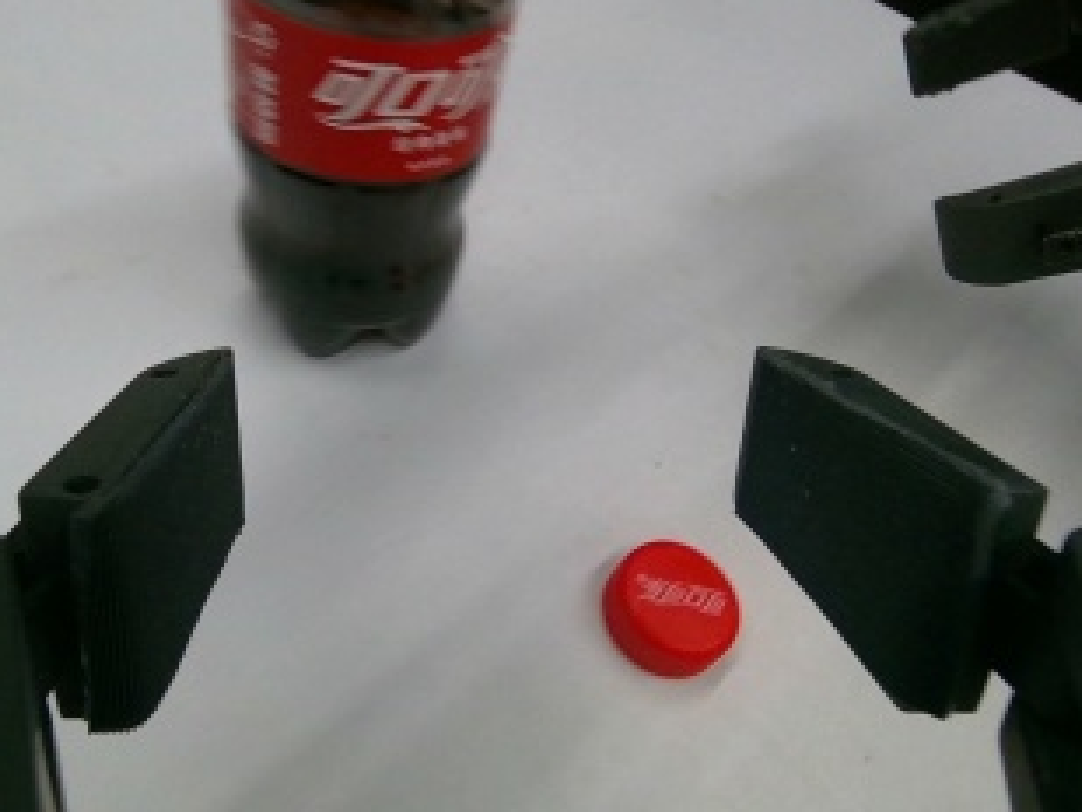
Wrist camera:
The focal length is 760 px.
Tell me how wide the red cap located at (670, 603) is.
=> 28 mm
